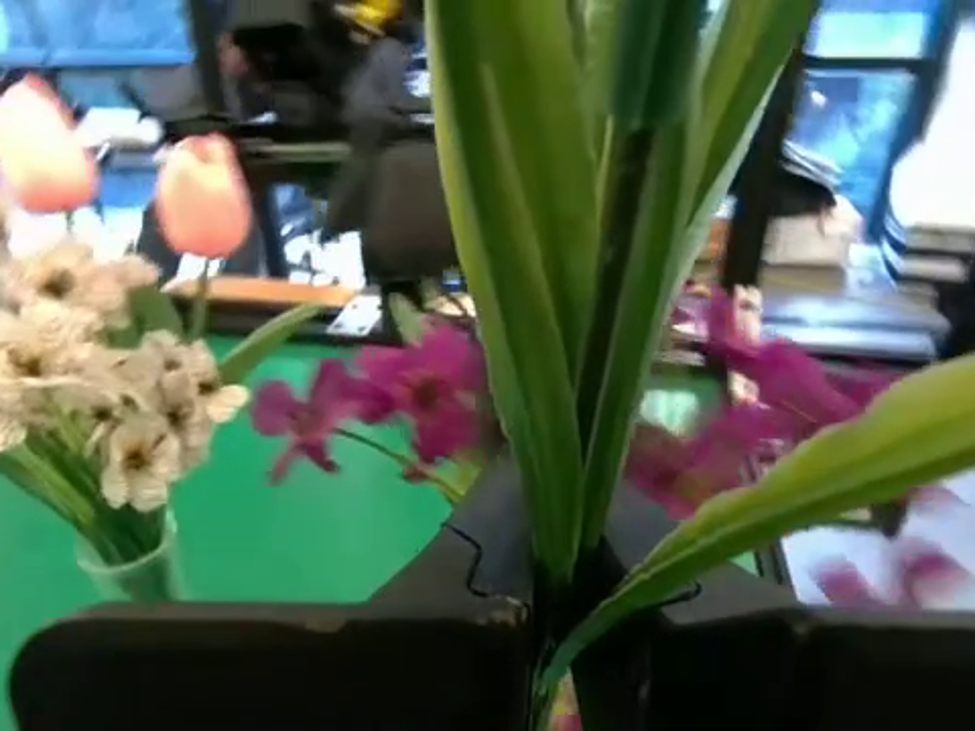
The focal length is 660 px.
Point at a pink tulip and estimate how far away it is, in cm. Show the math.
Position in the image: (204, 200)
Edge pixels: (157, 195), (246, 195)
Apparent size = 246 - 157 = 89 px
True size ≈ 3.4 cm
Distance from the camera = focal length * true size / apparent size = 660 * 3.4 / 89 = 25.2 cm
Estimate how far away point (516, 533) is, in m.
0.076
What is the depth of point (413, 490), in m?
0.584
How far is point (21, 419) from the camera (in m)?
0.236
